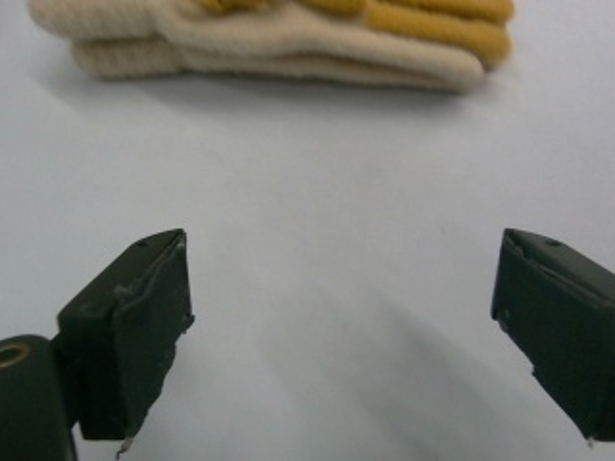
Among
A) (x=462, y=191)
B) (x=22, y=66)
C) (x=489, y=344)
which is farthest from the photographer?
(x=22, y=66)

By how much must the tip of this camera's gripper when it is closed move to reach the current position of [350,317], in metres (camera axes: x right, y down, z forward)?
(0.005, 0.021, 0.021)

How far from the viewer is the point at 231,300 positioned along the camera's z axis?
0.137 m

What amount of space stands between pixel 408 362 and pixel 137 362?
0.274 ft

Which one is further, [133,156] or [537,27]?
[537,27]

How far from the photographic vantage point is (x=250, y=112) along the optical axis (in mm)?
186

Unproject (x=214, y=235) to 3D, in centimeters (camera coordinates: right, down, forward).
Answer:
(-3.4, 0.2, 15.1)

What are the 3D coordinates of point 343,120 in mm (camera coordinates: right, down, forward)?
(16, -48, 183)

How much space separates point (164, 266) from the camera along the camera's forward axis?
81mm

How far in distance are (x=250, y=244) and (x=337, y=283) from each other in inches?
1.33

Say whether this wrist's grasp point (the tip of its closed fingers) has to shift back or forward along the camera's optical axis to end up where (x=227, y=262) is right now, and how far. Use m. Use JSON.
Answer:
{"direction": "forward", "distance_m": 0.033}

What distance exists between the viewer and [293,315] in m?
0.134

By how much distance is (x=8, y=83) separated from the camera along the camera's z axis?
0.200 metres

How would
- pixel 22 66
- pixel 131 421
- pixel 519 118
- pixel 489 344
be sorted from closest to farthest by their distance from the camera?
pixel 131 421, pixel 489 344, pixel 519 118, pixel 22 66

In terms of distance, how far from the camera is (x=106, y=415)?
67mm

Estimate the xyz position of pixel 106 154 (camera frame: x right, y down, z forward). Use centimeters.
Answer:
(-8.4, -3.2, 17.3)

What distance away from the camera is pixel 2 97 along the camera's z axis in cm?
19.4

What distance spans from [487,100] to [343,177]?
81 mm

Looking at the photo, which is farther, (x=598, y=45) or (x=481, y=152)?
(x=598, y=45)

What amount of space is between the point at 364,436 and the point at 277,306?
0.046m

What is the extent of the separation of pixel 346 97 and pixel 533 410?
0.465 feet

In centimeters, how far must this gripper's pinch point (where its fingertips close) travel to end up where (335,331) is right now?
3.2

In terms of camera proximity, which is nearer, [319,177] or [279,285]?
[279,285]

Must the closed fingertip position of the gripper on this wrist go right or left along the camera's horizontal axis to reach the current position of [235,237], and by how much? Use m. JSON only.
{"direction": "left", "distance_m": 0.035}

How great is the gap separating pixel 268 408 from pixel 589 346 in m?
0.083

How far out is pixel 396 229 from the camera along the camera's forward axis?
0.497 feet

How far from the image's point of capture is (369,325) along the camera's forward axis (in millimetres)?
132
